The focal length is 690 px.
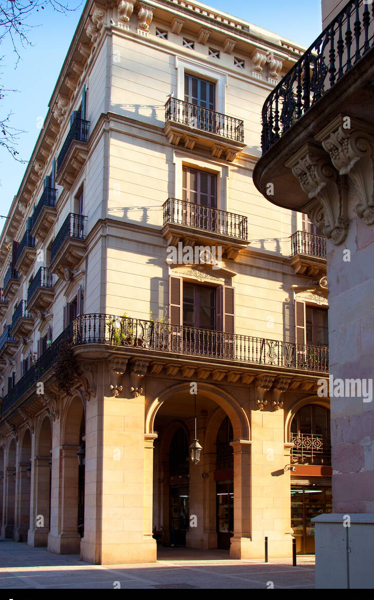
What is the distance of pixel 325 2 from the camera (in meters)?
11.4

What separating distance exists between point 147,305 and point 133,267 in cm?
136

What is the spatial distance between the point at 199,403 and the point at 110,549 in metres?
7.82

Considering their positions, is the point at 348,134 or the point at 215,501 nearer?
the point at 348,134

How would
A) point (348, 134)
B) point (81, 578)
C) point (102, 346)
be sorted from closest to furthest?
point (348, 134)
point (81, 578)
point (102, 346)

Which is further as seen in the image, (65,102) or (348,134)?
(65,102)

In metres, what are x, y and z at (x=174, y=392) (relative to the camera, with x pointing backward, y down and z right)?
(-22.89, 3.05, -0.39)

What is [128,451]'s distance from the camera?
21.4 metres

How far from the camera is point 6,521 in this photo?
1516 inches

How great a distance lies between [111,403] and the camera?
21.3 m

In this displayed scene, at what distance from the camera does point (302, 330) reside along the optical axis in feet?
85.4

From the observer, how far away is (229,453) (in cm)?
2596

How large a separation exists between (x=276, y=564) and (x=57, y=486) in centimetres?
870

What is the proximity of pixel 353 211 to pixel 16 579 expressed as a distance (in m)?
11.8

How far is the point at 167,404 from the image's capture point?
26889 millimetres

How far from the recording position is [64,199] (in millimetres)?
29381

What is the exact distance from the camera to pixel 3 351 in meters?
42.2

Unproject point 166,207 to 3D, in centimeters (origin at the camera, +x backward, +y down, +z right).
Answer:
(-2385, -321, -70)

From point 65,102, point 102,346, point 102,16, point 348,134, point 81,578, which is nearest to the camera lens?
point 348,134

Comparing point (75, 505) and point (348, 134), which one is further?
point (75, 505)

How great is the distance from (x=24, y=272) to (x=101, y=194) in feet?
59.3

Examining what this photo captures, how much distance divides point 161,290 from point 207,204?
407 cm

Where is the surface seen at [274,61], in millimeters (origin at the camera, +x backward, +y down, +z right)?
(-27912, -9712, 3567)
